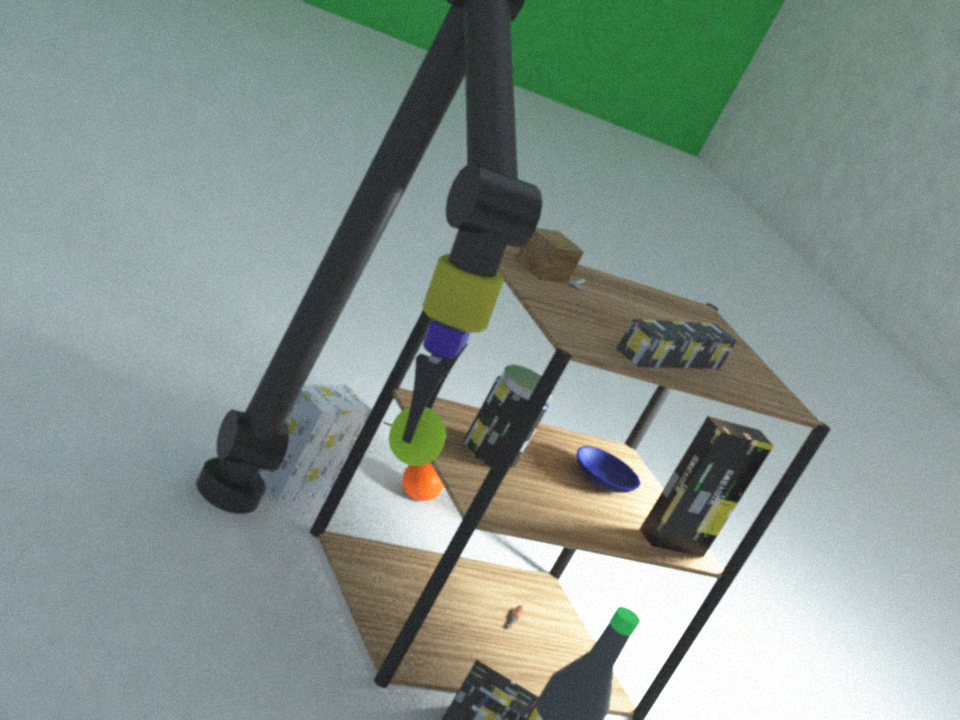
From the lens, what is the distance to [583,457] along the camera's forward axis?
2.166 meters

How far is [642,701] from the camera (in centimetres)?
215.0

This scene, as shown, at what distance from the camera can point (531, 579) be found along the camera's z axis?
235.6 centimetres

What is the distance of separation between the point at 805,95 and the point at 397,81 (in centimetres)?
150.0

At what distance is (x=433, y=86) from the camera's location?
1.893 m

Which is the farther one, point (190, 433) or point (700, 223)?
point (700, 223)

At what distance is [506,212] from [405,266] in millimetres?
1705

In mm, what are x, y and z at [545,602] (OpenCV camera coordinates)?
(96, 356, 2314)

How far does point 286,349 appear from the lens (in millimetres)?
2057

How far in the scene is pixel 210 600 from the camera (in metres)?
1.940

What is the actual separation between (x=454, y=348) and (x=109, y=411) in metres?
0.759

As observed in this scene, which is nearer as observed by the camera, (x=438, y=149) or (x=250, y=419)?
(x=250, y=419)

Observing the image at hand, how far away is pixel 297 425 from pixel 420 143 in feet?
1.586

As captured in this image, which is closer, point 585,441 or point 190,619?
point 190,619

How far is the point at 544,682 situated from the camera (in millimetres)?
2120

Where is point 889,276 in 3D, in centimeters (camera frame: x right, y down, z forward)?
(123.9, -25.3, 477.0)

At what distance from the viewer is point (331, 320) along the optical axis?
203.8cm
